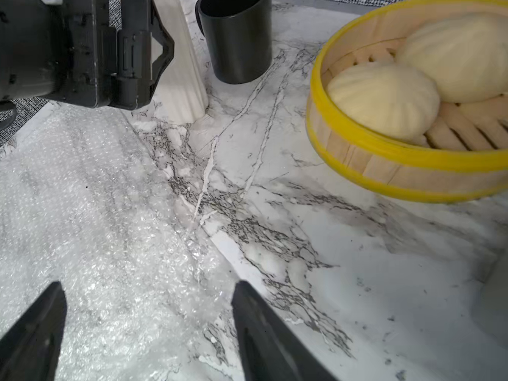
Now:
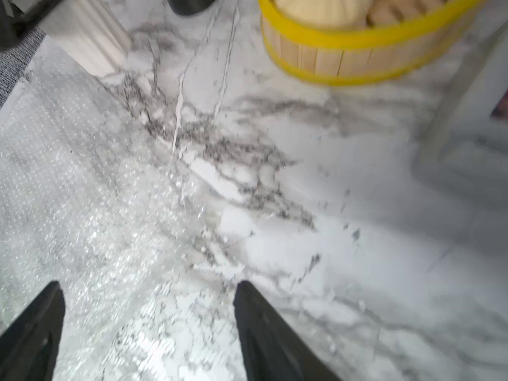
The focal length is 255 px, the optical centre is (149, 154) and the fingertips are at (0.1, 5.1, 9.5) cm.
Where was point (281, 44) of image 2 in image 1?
[330, 137]
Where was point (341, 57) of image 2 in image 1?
[397, 169]
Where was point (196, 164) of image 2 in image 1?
[218, 238]
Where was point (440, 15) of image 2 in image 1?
out of view
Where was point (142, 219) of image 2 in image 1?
[148, 283]
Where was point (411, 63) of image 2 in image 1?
[472, 193]
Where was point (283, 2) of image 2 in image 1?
[340, 98]
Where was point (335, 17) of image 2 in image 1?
[396, 127]
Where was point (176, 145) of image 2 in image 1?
[199, 210]
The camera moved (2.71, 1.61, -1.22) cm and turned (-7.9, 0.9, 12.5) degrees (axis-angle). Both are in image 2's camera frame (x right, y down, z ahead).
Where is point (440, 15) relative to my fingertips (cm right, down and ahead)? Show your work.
Same point in image 1: out of view, so can't triangulate
Depth by eye: about 17.1 cm
Right of the camera: about 19.6 cm
Down from the camera: about -8.7 cm
Offset = (right, down, depth) - fingertips = (19.6, -8.7, 17.1) - (0.1, 5.1, 9.5) = (19.5, -13.8, 7.6) cm
Between the fingers? no
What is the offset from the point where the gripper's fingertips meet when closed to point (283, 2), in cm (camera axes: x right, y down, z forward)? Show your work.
Same point in image 1: (340, 98)
Lens distortion: small
Corrected for the turn = (340, 98) rotated by (7.9, -0.9, -12.5) degrees = (323, 19)
Shift in x = 323 - 283 = 40 px
Pixels from centre = 323 - 149 = 174 px
Depth = (focal length * move right - pixels from centre * move ahead) / shift = (255 * 2.71 - 174 * (-1.22)) / 40 = (691.05 - (-212.28)) / 40 = 903.33 / 40 = 22.6 cm
Right of the camera: about 12.0 cm
Down from the camera: about -12.6 cm
Offset = (right, down, depth) - fingertips = (12.0, -12.6, 22.6) - (0.1, 5.1, 9.5) = (11.9, -17.7, 13.1) cm
Between the fingers? no
